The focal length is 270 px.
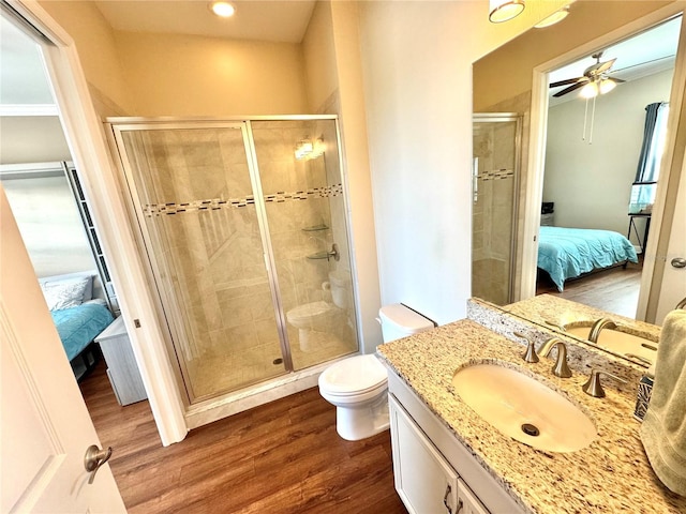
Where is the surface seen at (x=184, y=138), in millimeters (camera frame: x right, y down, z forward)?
(-1200, -899, 2025)

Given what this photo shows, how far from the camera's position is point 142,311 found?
1601 millimetres

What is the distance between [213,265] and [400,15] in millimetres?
2274

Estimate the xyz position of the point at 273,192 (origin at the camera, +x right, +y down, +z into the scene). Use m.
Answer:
(-0.59, -0.56, 2.29)

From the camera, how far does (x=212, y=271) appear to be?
246 cm

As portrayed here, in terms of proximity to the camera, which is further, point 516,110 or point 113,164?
point 113,164

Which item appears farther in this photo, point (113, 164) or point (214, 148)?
point (214, 148)

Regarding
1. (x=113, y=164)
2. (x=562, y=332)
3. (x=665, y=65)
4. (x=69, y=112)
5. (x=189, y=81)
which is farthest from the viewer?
(x=189, y=81)

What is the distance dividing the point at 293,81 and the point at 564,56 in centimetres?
231

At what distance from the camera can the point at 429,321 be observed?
170 cm

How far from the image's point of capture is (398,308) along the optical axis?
1.92m

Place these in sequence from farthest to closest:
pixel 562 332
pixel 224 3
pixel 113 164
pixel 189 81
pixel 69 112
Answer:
pixel 189 81
pixel 224 3
pixel 113 164
pixel 69 112
pixel 562 332

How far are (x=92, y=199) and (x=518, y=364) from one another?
2162mm

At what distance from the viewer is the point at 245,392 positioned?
2.12m

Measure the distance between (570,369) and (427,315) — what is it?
0.87 meters

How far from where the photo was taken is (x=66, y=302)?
2969 millimetres

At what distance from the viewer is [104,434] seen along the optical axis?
1.95 meters

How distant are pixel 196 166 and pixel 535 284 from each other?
2421mm

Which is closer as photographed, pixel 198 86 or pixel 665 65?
pixel 665 65

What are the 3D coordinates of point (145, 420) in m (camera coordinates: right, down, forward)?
(-1.52, 1.26, 2.05)

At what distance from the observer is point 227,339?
258 centimetres

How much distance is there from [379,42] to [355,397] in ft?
7.13

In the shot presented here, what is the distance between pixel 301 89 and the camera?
260cm
